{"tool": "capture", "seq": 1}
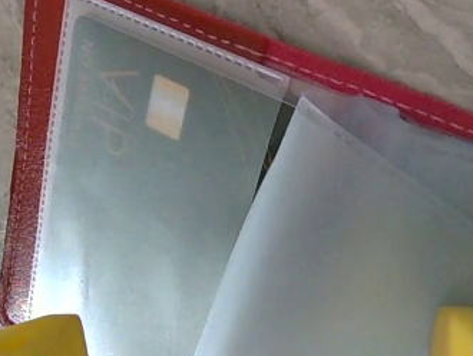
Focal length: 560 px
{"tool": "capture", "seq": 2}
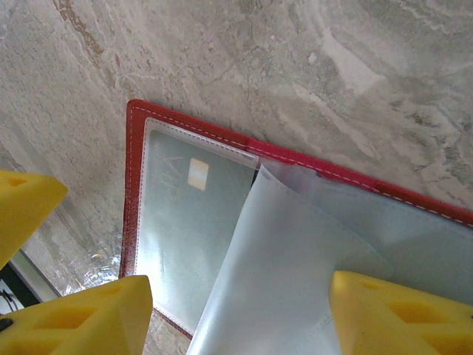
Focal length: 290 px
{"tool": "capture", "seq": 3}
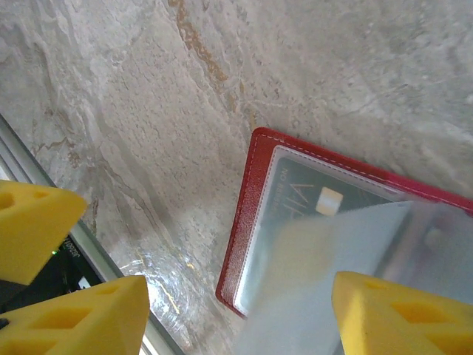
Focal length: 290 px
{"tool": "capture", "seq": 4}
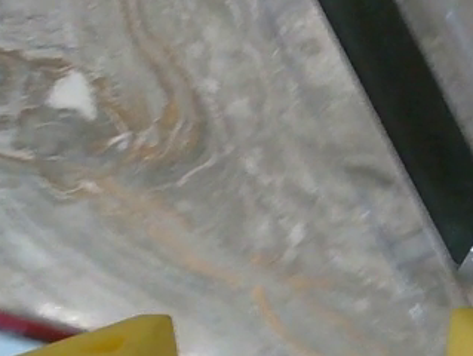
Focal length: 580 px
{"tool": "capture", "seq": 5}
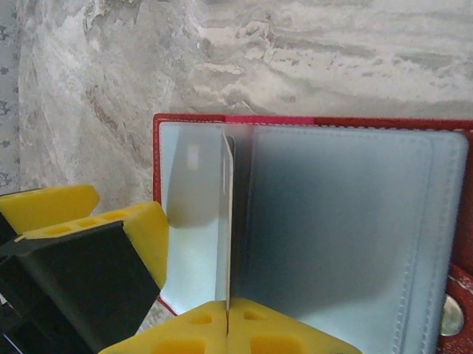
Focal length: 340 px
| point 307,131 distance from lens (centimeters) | 11.0 |
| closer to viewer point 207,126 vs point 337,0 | point 337,0 |
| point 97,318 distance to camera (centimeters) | 12.4 |
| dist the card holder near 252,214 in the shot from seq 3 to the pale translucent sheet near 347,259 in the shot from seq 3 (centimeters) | 5.0 |
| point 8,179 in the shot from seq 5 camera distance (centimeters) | 54.9 |
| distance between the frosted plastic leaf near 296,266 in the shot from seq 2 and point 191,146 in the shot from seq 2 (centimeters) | 6.2 |
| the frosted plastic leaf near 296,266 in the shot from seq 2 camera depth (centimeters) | 10.4 |
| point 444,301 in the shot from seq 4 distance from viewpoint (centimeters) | 21.2 |
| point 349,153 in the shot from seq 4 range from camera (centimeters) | 21.4 |
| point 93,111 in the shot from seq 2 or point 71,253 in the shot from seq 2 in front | point 93,111 in the shot from seq 2 |
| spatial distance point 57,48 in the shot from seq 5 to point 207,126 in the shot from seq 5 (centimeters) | 27.2 |
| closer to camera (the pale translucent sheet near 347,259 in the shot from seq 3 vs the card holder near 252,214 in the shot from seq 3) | pale translucent sheet |
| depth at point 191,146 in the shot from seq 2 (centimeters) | 11.8 |
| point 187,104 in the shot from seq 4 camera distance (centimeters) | 22.8 |
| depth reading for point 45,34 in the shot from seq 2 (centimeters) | 15.1 |
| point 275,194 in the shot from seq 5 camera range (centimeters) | 12.1 |
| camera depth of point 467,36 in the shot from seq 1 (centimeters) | 8.5 |
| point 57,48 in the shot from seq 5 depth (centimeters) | 33.9 |
